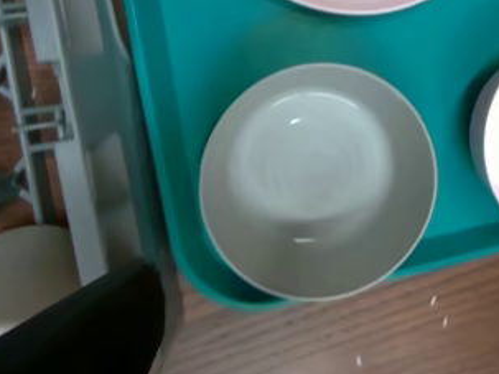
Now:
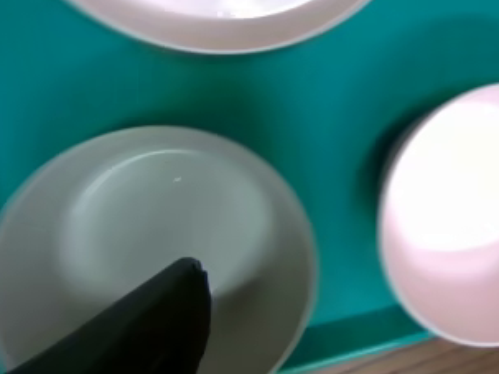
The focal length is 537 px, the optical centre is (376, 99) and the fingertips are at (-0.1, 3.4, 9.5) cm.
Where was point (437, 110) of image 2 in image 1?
out of view
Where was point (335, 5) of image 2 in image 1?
out of view
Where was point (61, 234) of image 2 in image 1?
[232, 158]
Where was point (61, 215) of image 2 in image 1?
[234, 141]
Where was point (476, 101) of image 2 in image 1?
out of view
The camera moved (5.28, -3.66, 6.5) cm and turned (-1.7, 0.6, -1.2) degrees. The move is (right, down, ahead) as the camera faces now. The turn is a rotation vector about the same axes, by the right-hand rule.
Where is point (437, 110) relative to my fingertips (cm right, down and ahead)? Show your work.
Match in image 1: out of view, so can't triangulate
Depth by eye ≈ 22.7 cm
Right of the camera = (x - centre x) × depth / focal length = (437 - 376) × 22.7 / 537 = 2.6 cm
Down from the camera = (y - centre y) × depth / focal length = (110 - 99) × 22.7 / 537 = 0.5 cm
From the fingertips = (right, down, depth) - fingertips = (2.6, 0.5, 22.7) - (-0.1, 3.4, 9.5) = (2.7, -2.9, 13.2) cm
Would closing now pinch that exact spot? no
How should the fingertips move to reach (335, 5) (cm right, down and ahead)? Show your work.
Match in image 1: out of view, so can't triangulate
Depth by eye ≈ 24.6 cm
Right of the camera = (x - centre x) × depth / focal length = (335 - 376) × 24.6 / 537 = -1.9 cm
Down from the camera = (y - centre y) × depth / focal length = (5 - 99) × 24.6 / 537 = -4.3 cm
From the fingertips = (right, down, depth) - fingertips = (-1.9, -4.3, 24.6) - (-0.1, 3.4, 9.5) = (-1.8, -7.7, 15.1) cm
Would closing now pinch that exact spot? no
